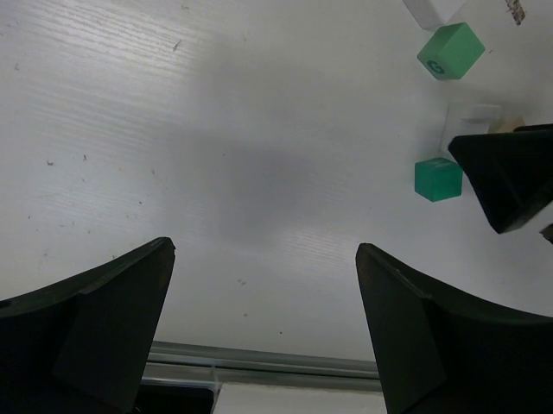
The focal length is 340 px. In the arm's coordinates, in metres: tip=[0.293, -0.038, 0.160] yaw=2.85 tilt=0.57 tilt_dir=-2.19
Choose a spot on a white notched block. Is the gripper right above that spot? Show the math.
White notched block: pixel (430, 13)
Where the gripper would land: (234, 171)
Offset right in the picture ~ 0.147 m
Offset up in the picture ~ 0.120 m
Picture right, in the arm's axes = (cos(yaw), sin(yaw)) = (cos(2.85), sin(2.85)) = (-0.958, 0.287)
Picture up, in the arm's axes = (-sin(yaw), cos(yaw)) = (-0.287, -0.958)
Move = offset right * picture right + offset up * picture up = 0.147 * (-0.958, 0.287) + 0.120 * (-0.287, -0.958) = (-0.175, -0.073) m
New position = tip + move = (0.293, -0.038) + (-0.175, -0.073) = (0.118, -0.111) m
Length of the move = sqrt((-0.175)**2 + (-0.073)**2) = 0.190 m
Lined up (within 0.02 m)? 0.190 >= 0.02, so no
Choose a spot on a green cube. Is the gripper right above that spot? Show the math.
Green cube: pixel (450, 53)
Where the gripper would land: (234, 171)
Offset right in the picture ~ 0.163 m
Offset up in the picture ~ 0.093 m
Picture right, in the arm's axes = (cos(yaw), sin(yaw)) = (cos(2.85), sin(2.85)) = (-0.958, 0.287)
Picture up, in the arm's axes = (-sin(yaw), cos(yaw)) = (-0.287, -0.958)
Move = offset right * picture right + offset up * picture up = 0.163 * (-0.958, 0.287) + 0.093 * (-0.287, -0.958) = (-0.183, -0.042) m
New position = tip + move = (0.293, -0.038) + (-0.183, -0.042) = (0.110, -0.080) m
Length of the move = sqrt((-0.183)**2 + (-0.042)**2) = 0.188 m
Lined up (within 0.02 m)? 0.188 >= 0.02, so no
